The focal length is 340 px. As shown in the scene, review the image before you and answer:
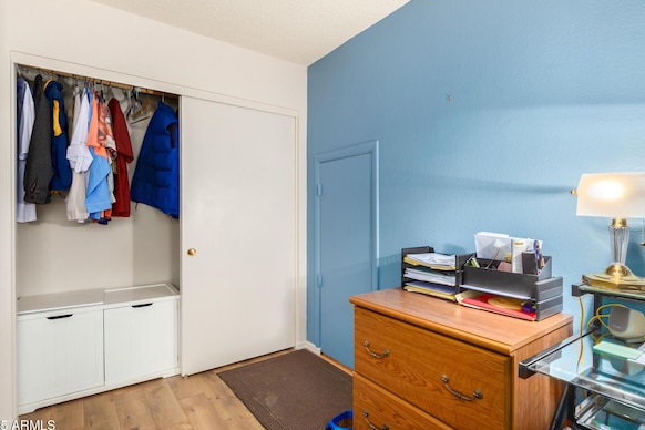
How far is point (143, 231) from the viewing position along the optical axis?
9.25 feet

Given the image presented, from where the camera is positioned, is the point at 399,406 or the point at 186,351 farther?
the point at 186,351

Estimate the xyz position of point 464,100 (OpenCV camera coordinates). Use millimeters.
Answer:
(750, -604, 1742)

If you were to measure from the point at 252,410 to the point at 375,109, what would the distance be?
2.08 meters

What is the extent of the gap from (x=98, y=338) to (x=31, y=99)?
157 cm

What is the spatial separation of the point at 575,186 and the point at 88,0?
9.44 feet

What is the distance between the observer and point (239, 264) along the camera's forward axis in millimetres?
2712

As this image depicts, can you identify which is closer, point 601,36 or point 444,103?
point 601,36

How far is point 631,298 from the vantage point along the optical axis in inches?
40.9

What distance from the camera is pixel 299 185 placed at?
2995 millimetres

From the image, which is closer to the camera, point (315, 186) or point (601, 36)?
point (601, 36)

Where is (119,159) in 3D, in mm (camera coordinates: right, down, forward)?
(-1452, -401, 2438)

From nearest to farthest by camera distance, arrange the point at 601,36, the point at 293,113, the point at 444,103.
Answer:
1. the point at 601,36
2. the point at 444,103
3. the point at 293,113

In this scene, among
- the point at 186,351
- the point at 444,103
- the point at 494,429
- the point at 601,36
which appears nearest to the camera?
the point at 494,429

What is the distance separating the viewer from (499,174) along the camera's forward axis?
160 cm

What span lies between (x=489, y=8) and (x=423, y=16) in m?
0.42

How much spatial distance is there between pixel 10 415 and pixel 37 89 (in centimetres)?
192

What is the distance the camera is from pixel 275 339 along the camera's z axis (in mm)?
2901

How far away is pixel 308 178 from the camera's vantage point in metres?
3.01

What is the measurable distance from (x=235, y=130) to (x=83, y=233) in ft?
4.52

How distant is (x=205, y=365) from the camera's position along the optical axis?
8.46ft

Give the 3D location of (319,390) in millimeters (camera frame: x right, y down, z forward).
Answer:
(-17, 1177, 2277)

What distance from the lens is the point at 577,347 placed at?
1165 mm
